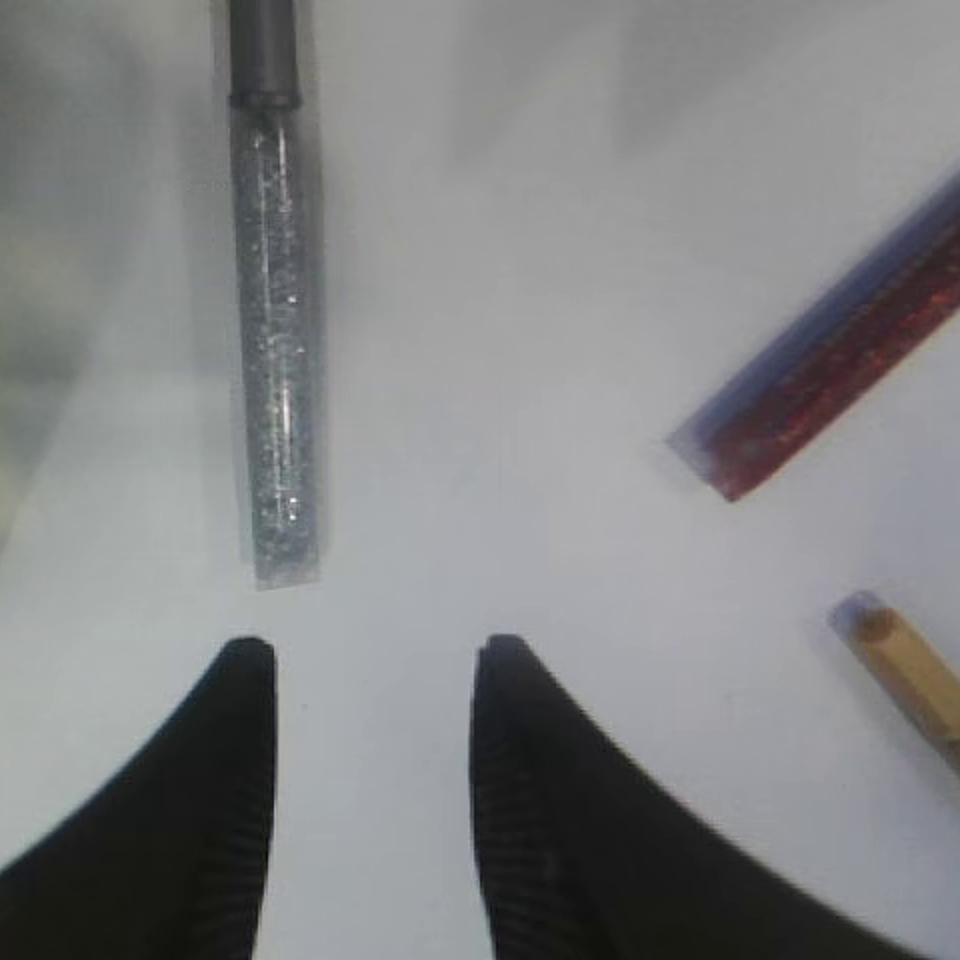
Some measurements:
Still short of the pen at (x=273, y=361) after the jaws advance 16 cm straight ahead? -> No.
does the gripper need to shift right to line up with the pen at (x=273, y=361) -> No.
